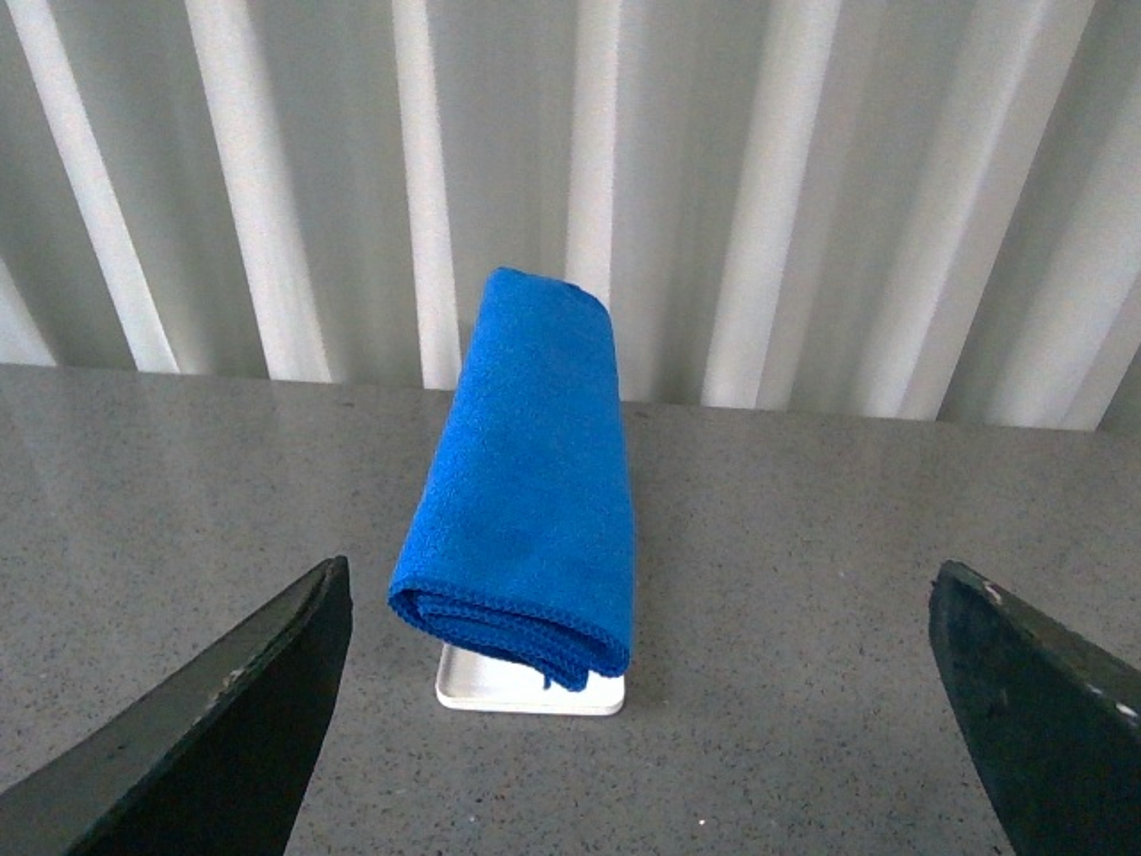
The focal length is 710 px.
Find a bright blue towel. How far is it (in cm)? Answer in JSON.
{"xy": [517, 560], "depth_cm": 30.8}
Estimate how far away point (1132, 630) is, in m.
0.472
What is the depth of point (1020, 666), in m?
0.081
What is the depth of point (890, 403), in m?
0.706
